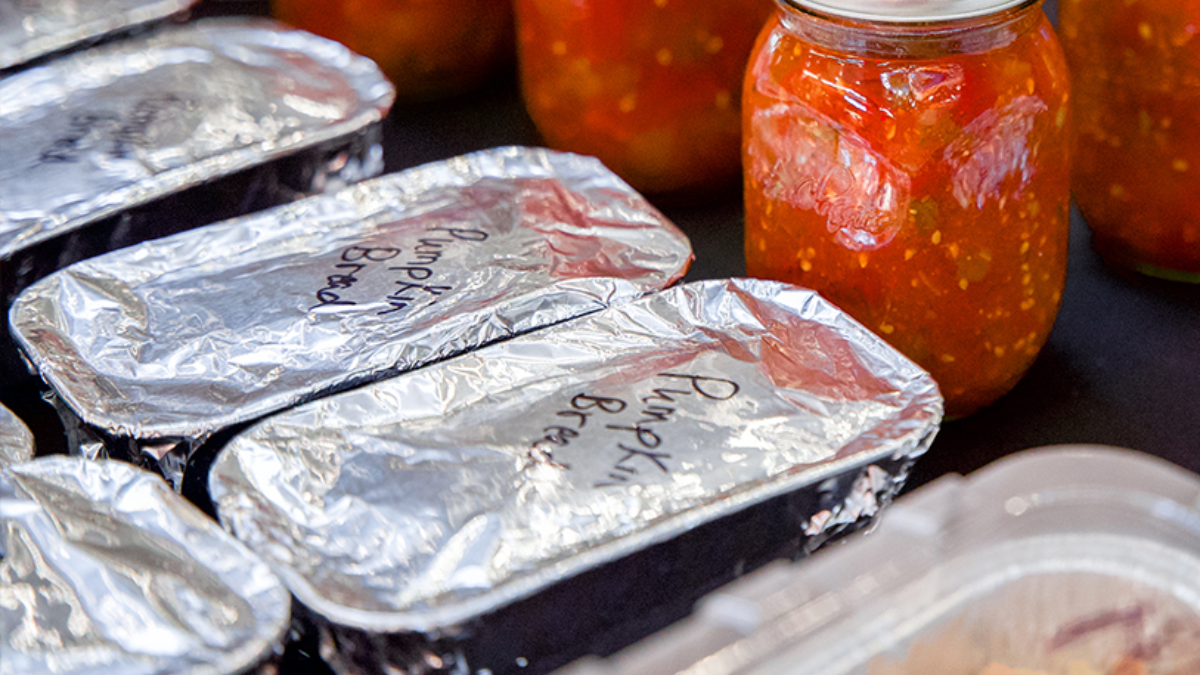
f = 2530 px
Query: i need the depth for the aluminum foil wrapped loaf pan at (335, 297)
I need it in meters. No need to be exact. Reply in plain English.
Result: The z-distance from the camera to the aluminum foil wrapped loaf pan at (335, 297) is 0.65 meters.
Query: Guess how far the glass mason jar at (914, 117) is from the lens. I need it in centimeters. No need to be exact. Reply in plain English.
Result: Relative to the camera, the glass mason jar at (914, 117) sits at a depth of 63 centimeters.
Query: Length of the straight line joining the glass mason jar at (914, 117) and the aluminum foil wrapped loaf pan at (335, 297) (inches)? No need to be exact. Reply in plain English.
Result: Straight-line distance, the glass mason jar at (914, 117) to the aluminum foil wrapped loaf pan at (335, 297): 6 inches.
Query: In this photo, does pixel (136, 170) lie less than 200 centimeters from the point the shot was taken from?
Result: yes
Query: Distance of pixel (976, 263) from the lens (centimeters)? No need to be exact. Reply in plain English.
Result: In this image, the depth of pixel (976, 263) is roughly 64 centimeters.
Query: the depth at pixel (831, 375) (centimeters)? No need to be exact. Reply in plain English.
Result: The distance from the camera to pixel (831, 375) is 61 centimeters.
